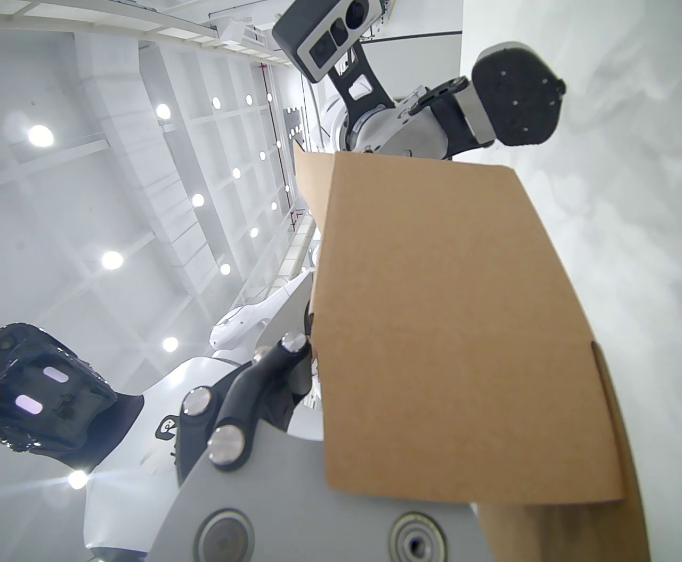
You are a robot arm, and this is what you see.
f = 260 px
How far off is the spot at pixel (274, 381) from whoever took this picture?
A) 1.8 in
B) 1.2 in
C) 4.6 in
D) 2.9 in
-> D
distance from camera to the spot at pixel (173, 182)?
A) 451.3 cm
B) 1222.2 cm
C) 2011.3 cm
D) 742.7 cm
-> A
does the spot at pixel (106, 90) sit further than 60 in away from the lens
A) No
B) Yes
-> B
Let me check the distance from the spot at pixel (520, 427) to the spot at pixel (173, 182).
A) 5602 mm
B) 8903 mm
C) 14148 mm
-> A
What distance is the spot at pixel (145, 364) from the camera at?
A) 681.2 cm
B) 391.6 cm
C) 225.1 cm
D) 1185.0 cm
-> B
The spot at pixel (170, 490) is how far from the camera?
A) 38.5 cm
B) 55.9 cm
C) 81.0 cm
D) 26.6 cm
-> D
